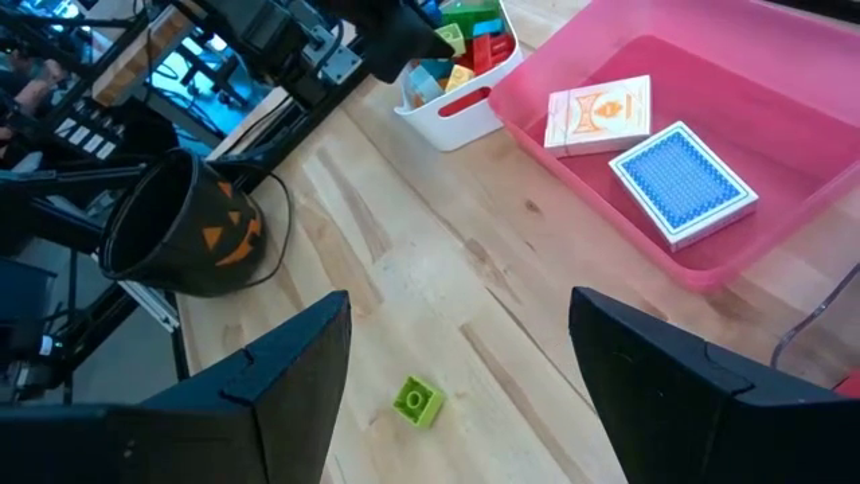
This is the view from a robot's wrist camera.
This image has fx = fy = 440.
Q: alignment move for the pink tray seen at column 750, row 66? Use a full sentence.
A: The lateral and vertical move bringing the gripper in line with the pink tray is 10.3 inches right and 2.5 inches up.
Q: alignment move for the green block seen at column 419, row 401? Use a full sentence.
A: The lateral and vertical move bringing the gripper in line with the green block seen at column 419, row 401 is 0.7 inches left and 7.9 inches down.
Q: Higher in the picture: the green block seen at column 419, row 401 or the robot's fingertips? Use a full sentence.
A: In the picture, the robot's fingertips appear higher than the green block seen at column 419, row 401.
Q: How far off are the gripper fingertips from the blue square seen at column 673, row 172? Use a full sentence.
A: The Euclidean distance from the gripper fingertips to the blue square seen at column 673, row 172 is 12.0 inches.
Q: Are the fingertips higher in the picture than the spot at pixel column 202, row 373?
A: Yes.
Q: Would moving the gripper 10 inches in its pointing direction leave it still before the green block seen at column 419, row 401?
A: No
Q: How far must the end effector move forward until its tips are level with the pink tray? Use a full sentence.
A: The fingertips would come level with the pink tray after a forward move of 11.7 inches.
